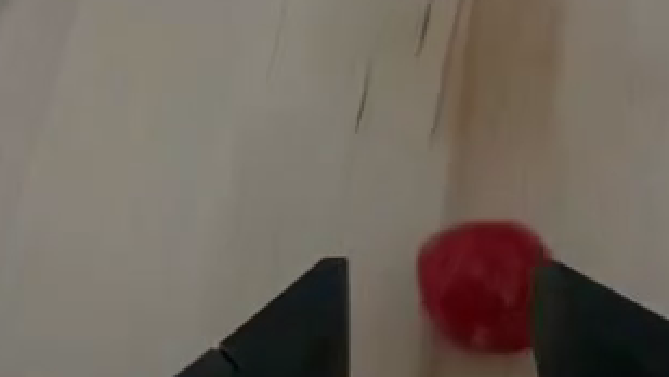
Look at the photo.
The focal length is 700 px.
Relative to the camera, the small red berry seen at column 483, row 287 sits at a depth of 0.131 m.
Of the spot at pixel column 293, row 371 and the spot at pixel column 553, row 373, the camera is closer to the spot at pixel column 293, row 371.
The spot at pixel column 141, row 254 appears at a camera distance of 0.153 m.
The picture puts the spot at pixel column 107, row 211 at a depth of 0.157 m.
